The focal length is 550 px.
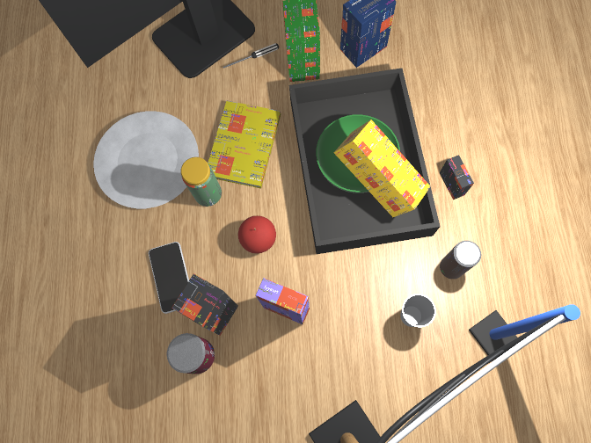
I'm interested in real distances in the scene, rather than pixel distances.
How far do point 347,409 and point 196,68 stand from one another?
0.859 meters

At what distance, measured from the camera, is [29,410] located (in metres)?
1.133

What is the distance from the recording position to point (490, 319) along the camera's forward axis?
1.135m

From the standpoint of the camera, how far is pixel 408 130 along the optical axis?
1.234 metres

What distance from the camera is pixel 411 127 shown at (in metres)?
1.205

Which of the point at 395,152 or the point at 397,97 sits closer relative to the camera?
the point at 395,152

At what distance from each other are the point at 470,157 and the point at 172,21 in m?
0.801

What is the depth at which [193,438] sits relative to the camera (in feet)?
3.626

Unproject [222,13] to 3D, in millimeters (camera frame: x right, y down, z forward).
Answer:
(-184, -522, 1380)

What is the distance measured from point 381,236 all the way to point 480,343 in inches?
11.71

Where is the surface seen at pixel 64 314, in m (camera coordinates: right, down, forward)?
(-0.497, 0.200, 1.187)

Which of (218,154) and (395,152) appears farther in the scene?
(218,154)

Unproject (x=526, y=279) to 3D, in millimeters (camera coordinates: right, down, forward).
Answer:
(494, 125, 1171)

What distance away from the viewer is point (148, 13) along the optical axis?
118.6 cm

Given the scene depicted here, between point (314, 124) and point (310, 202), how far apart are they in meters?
0.230

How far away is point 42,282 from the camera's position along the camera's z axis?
3.965ft

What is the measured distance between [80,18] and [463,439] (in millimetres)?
1118

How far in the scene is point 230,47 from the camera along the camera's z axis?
53.16 inches

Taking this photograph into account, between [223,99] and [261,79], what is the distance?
10.5 centimetres

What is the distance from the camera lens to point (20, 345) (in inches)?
46.09
